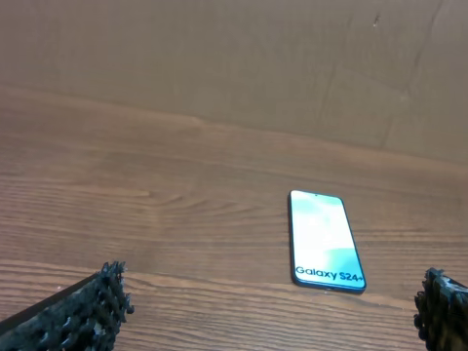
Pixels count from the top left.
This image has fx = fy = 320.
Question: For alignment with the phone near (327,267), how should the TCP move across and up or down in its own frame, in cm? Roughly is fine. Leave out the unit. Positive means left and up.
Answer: (-5, -15)

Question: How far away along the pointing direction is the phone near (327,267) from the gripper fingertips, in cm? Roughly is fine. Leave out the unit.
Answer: 18

